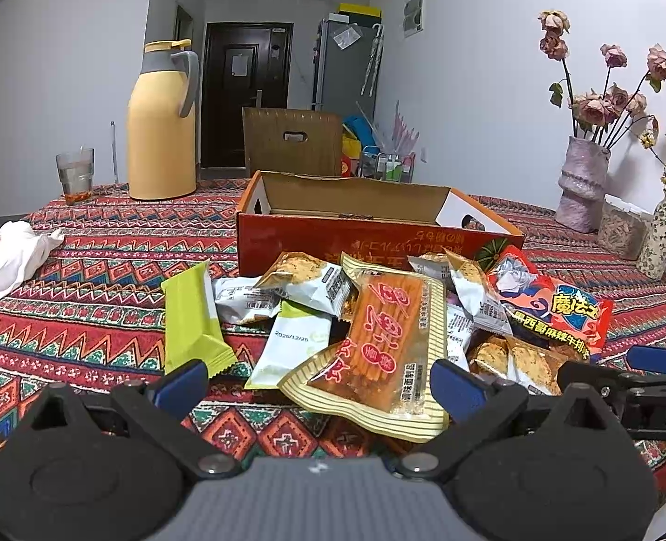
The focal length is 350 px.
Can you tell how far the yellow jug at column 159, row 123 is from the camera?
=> I'd say 0.532 metres.
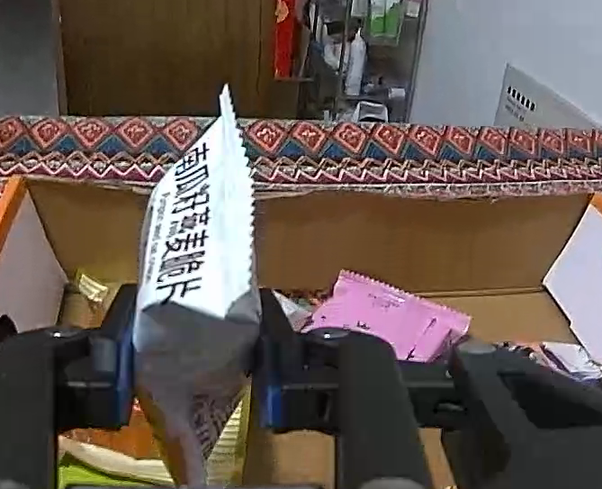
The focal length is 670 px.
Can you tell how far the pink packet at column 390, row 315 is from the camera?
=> I'd say 0.338 metres.
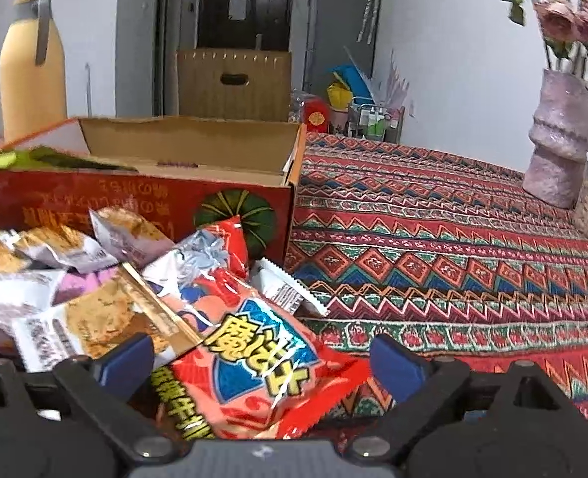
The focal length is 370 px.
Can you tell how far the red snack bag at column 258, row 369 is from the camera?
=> I'd say 0.149 metres.
